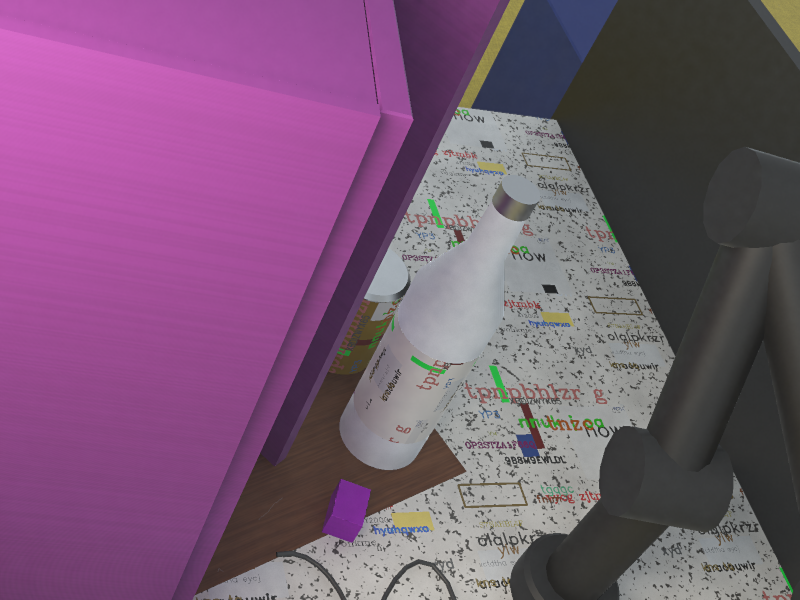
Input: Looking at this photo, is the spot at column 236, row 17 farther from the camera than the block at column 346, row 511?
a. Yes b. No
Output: b.
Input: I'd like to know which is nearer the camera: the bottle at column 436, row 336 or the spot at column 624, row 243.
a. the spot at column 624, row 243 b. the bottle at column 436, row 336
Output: b.
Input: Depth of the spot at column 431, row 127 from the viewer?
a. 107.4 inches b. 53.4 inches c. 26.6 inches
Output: c.
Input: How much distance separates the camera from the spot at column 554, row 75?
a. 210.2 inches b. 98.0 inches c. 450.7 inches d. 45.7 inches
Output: b.
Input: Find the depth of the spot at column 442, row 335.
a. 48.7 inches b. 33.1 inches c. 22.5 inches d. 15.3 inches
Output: b.
